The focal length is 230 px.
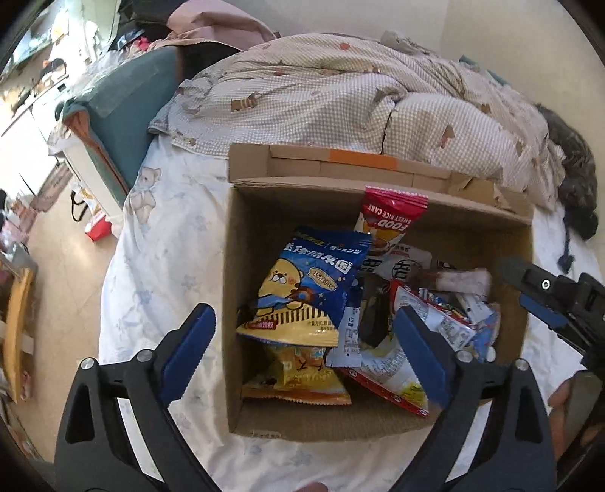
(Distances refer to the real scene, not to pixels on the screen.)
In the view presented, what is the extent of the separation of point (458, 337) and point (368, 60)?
52.0cm

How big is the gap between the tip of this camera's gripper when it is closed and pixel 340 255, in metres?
0.05

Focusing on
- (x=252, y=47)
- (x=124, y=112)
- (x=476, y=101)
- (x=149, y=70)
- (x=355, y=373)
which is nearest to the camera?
(x=355, y=373)

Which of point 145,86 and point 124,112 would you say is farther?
point 145,86

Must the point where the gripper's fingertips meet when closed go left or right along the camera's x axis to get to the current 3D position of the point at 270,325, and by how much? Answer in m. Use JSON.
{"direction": "left", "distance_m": 0.022}

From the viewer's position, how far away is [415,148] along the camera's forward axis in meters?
0.34

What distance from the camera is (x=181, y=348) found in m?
0.07

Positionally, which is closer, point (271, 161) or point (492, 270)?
point (492, 270)

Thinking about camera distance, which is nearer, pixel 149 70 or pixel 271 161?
pixel 271 161

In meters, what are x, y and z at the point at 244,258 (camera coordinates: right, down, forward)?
(-0.045, 0.012, 0.172)

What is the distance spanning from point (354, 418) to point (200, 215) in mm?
326

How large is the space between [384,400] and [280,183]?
0.696 feet

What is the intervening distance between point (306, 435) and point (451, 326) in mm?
149

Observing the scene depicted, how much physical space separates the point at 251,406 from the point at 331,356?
0.08m

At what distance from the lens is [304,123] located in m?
0.39

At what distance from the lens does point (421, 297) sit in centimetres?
19.4

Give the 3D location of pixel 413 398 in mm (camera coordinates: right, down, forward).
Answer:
(90, 128, 145)

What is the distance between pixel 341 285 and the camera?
0.525 feet

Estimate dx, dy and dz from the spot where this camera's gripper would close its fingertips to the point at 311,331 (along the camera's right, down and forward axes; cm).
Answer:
(0.5, 2.1, 0.7)

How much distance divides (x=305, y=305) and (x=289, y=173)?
0.21 m

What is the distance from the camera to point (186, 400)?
0.19m

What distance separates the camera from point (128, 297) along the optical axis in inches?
9.68

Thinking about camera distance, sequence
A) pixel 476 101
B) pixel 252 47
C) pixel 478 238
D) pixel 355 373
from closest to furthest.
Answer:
1. pixel 355 373
2. pixel 478 238
3. pixel 476 101
4. pixel 252 47

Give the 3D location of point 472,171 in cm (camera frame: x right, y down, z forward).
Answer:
(28.3, -12.0, 30.4)

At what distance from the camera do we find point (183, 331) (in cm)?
8.0

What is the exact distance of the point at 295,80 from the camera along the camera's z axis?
0.43 meters

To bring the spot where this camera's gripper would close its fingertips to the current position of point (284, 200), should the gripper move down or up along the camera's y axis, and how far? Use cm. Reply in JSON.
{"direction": "up", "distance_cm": 6.5}
